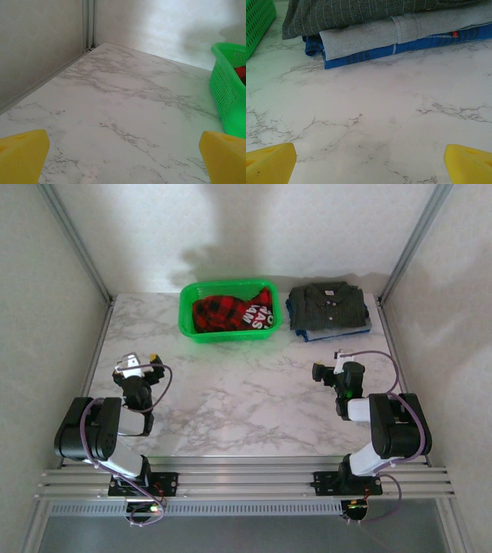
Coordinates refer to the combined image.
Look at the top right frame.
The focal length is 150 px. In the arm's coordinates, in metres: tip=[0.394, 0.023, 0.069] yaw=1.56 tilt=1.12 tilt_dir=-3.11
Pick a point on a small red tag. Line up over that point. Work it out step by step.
Small red tag: at (455, 33)
Going straight down, the gripper lands at: (374, 172)
Gap right in the image ≈ 0.117 m
Gap up in the image ≈ 0.167 m
Image right, in the arm's axes = (cos(yaw), sin(yaw)) = (cos(1.56), sin(1.56)) = (0.011, 1.000)
Image up, in the arm's axes = (-sin(yaw), cos(yaw)) = (-1.000, 0.011)
Move = gap right × image right + gap up × image up = 0.117 × (0.011, 1.000) + 0.167 × (-1.000, 0.011) = (-0.166, 0.119) m
Goal = tip + move = (0.394, 0.023) + (-0.166, 0.119) = (0.228, 0.142) m
Distance to move = √((-0.166)² + 0.119²) = 0.204 m
Already lined up (within 0.02 m)? 0.204 ≥ 0.02, so no
